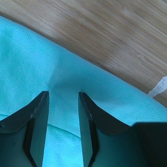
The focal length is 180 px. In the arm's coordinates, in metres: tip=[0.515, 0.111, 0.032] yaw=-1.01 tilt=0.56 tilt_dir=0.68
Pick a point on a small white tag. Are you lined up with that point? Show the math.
Small white tag: pixel (158, 86)
Where the gripper would land: (63, 92)
Error right in the image ≈ 0.083 m
Error up in the image ≈ 0.007 m
Image right, in the arm's axes = (cos(yaw), sin(yaw)) = (cos(-1.01), sin(-1.01)) = (0.532, -0.847)
Image up, in the arm's axes = (-sin(yaw), cos(yaw)) = (0.847, 0.532)
Move = error right · image right + error up · image up = 0.083 · (0.532, -0.847) + 0.007 · (0.847, 0.532) = (0.050, -0.067) m
New position = tip + move = (0.515, 0.111) + (0.050, -0.067) = (0.565, 0.044) m
Length of the move = √(0.050² + (-0.067)²) = 0.084 m
Lined up (within 0.02 m)? 0.084 ≥ 0.02, so no
